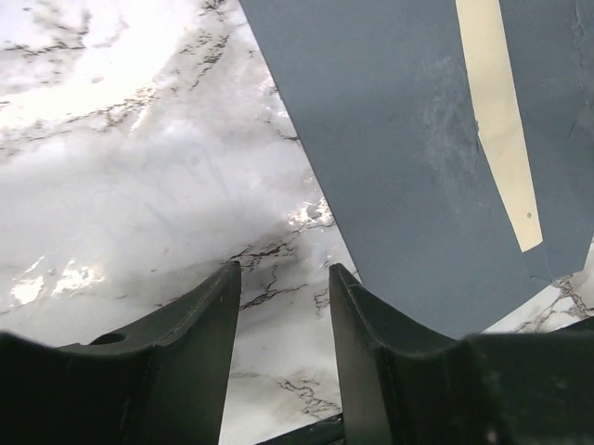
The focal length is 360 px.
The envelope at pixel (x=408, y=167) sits 17.3 centimeters from the camera.
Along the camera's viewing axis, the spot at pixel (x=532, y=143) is 19.0 centimeters out.
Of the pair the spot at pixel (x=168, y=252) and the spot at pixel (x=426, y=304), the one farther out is the spot at pixel (x=426, y=304).
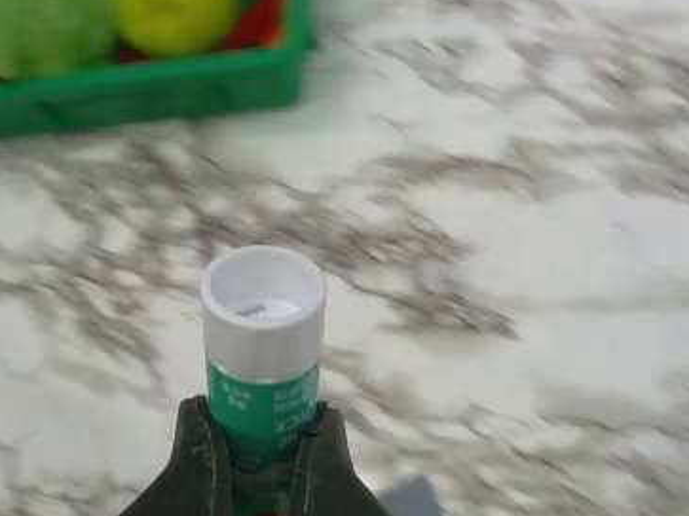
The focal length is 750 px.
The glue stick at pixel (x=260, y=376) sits 11.4 centimeters from the camera.
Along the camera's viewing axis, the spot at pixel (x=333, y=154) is 44.4 centimeters out.
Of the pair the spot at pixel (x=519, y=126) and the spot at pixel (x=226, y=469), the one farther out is the spot at pixel (x=519, y=126).
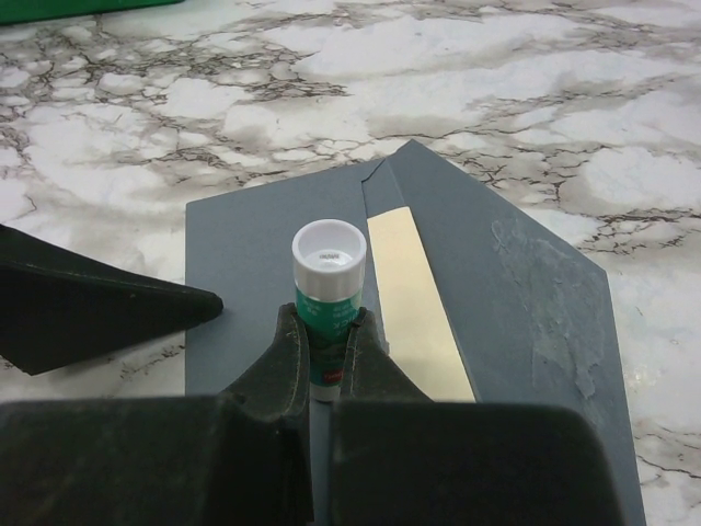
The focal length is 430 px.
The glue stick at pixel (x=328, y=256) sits 10.9 centimeters from the camera.
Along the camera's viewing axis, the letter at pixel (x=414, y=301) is 18.3 centimeters out.
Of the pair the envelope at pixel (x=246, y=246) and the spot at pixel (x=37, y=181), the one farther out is the spot at pixel (x=37, y=181).
